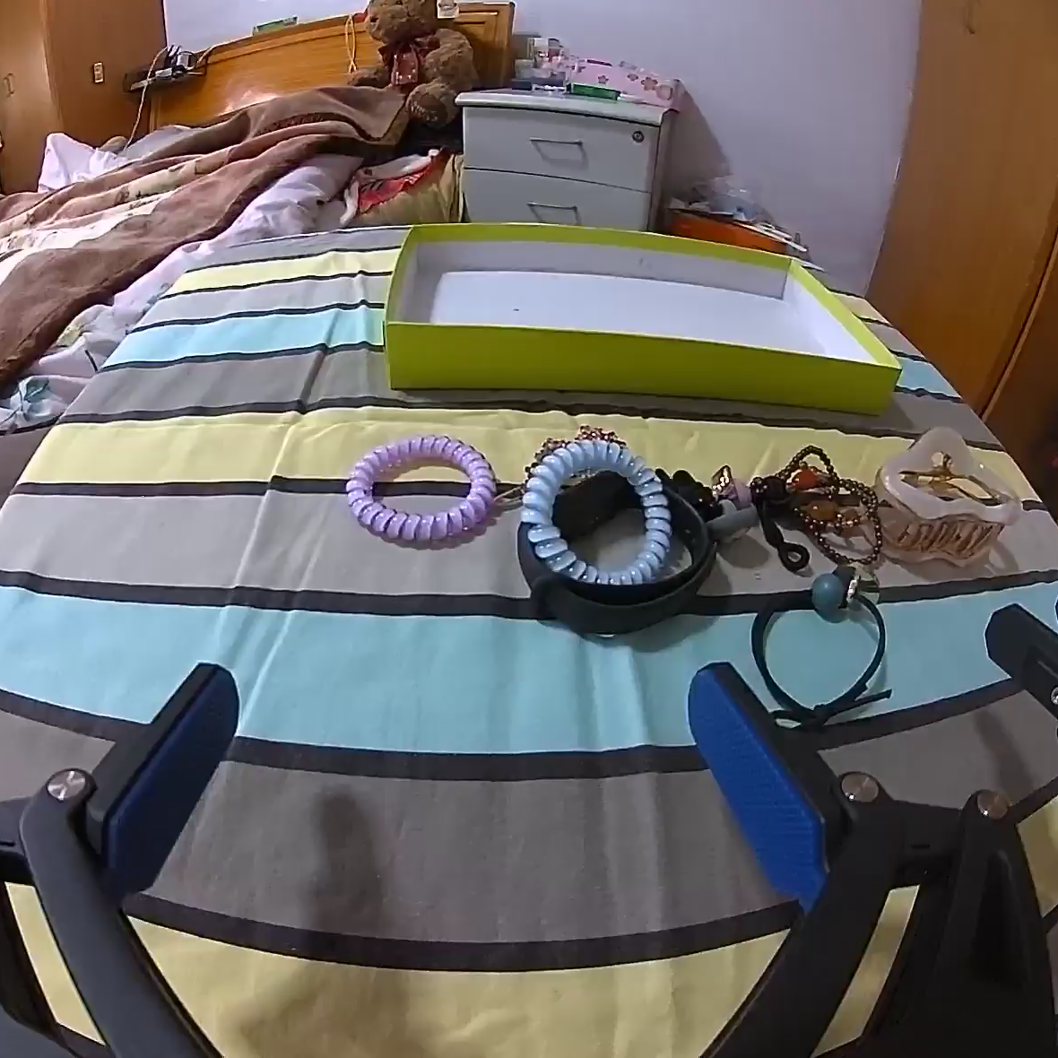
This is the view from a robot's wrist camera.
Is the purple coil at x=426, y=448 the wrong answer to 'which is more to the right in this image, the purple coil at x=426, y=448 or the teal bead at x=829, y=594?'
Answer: yes
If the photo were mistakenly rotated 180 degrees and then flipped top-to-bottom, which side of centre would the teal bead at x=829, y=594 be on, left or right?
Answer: left
